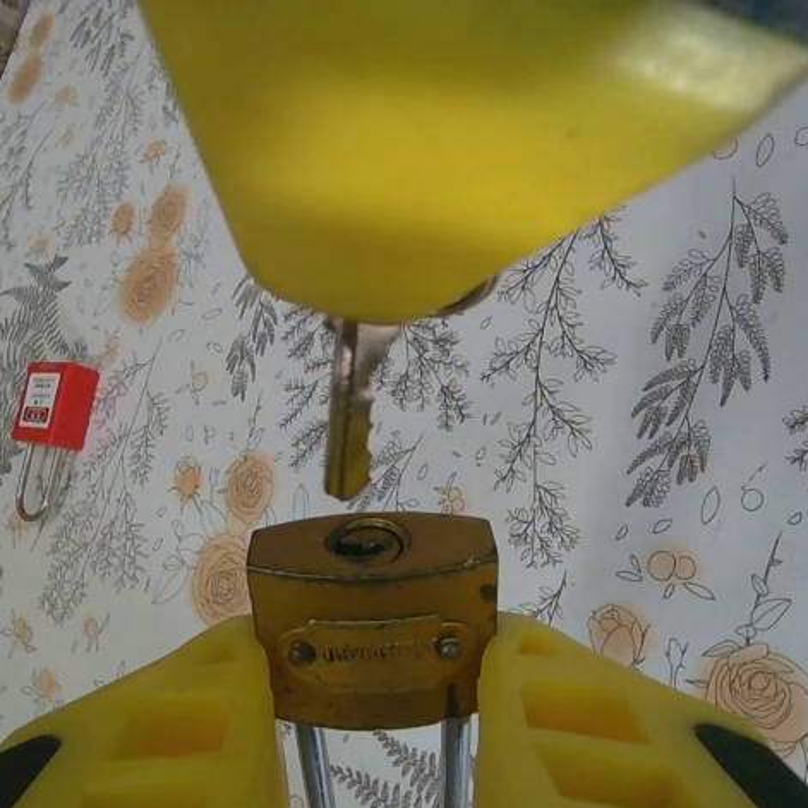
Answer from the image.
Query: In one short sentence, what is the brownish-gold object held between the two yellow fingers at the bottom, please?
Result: It is a padlock with its keyhole facing up.
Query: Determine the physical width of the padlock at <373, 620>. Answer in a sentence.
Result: Edge to edge, the padlock at <373, 620> spans 1.1 inches.
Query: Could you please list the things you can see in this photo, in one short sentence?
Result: I can see a brass-coloured padlock, a key, a red padlock, yellow gripper parts and a floral-patterned surface.
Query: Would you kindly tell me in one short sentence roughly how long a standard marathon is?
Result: A standard marathon is about 42.2 kilometres long.
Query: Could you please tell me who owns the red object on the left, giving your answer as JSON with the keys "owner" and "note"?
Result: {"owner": null, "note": "I can't tell who owns it from the photo."}
